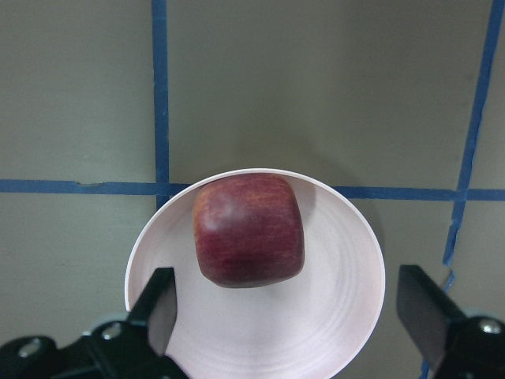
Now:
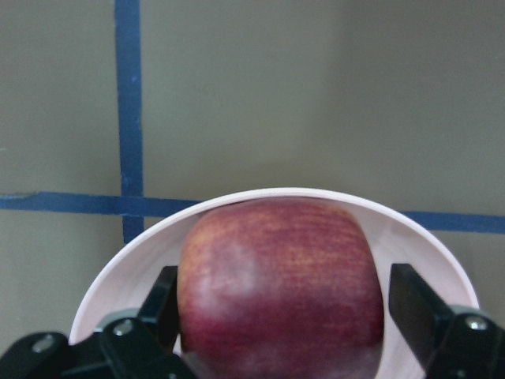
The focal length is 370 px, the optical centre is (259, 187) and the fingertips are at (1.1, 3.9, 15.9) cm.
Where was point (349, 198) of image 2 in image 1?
[285, 172]
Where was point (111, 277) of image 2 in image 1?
[151, 230]
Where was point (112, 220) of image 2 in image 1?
[150, 198]
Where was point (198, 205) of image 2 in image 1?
[201, 181]
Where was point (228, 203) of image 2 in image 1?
[217, 179]
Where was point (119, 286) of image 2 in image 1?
[155, 238]
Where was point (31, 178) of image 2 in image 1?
[102, 174]
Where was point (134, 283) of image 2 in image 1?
[164, 237]
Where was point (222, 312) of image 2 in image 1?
[216, 225]
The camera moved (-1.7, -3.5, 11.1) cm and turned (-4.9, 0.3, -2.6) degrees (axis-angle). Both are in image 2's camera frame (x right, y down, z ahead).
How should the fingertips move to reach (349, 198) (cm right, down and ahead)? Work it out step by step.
Same point in image 1: (285, 172)
Lens distortion: small
Corrected for the turn = (285, 172) rotated by (4.9, -0.3, 2.6) degrees = (285, 141)
Disparity in x = 285 - 349 = -64 px
Pixels from centre = 285 - 259 = 26 px
Depth = (focal length × move right - pixels from centre × move ahead) / disparity = (370 × (-1.7) - 26 × 11.1) / (-64) = (-629 - 288.6) / (-64) = -917.6 / (-64) = 14.3 cm
Right of the camera = (x - centre x) × depth / focal length = (349 - 259) × 14.3 / 370 = 3.5 cm
Down from the camera = (y - centre y) × depth / focal length = (198 - 187) × 14.3 / 370 = 0.4 cm
From the fingertips = (right, down, depth) - fingertips = (3.5, 0.4, 14.3) - (1.1, 3.9, 15.9) = (2.4, -3.5, -1.6) cm
Between the fingers? no
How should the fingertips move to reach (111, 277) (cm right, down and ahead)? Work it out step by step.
Same point in image 1: (151, 230)
Lens distortion: small
Corrected for the turn = (151, 230) rotated by (4.9, -0.3, 2.6) degrees = (148, 193)
Disparity in y = 193 - 277 = -84 px
Pixels from centre = 193 - 187 = 6 px
Depth = (focal length × move down - pixels from centre × move ahead) / disparity = (370 × (-3.5) - 6 × 11.1) / (-84) = (-1295 - 66.6) / (-84) = -1361.6 / (-84) = 16.2 cm
Right of the camera = (x - centre x) × depth / focal length = (111 - 259) × 16.2 / 370 = -6.5 cm
Down from the camera = (y - centre y) × depth / focal length = (277 - 187) × 16.2 / 370 = 3.9 cm
From the fingertips = (right, down, depth) - fingertips = (-6.5, 3.9, 16.2) - (1.1, 3.9, 15.9) = (-7.6, 0.0, 0.3) cm
Between the fingers? no
